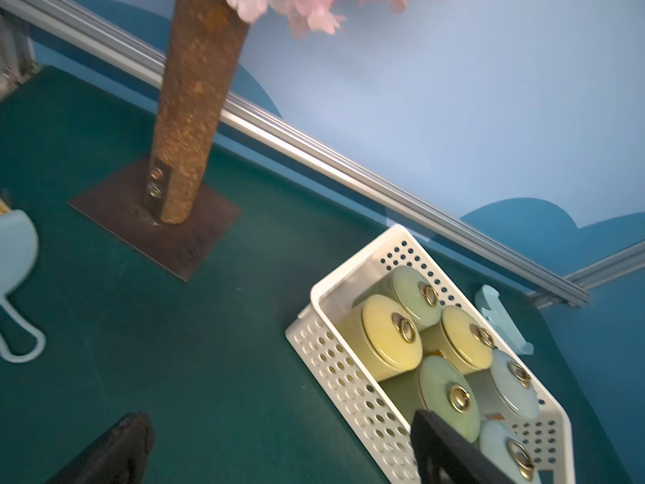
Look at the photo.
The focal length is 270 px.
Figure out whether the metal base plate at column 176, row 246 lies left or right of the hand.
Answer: Left.
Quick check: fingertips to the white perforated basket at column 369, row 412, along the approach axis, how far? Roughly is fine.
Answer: 11 cm from the fingertips.
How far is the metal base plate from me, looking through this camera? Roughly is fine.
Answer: Approximately 30 cm.
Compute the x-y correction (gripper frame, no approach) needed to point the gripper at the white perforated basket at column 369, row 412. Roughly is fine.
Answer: Move 8 cm to the right and 15 cm down.
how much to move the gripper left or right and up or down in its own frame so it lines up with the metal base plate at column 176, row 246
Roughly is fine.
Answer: To line the gripper up with the metal base plate at column 176, row 246 in its own frame, it should move 12 cm to the left and 3 cm down.
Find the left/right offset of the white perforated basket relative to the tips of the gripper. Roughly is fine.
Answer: Around 8 cm to the right.
